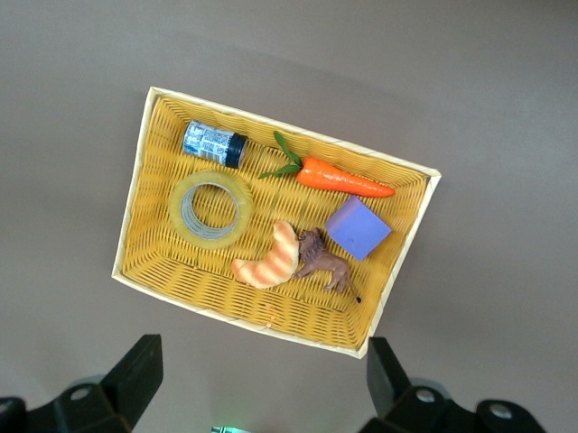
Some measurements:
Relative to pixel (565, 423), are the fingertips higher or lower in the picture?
Higher
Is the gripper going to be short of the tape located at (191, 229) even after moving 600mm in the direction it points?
No
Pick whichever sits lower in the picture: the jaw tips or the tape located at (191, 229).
The jaw tips
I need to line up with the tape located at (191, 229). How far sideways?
128mm to the left
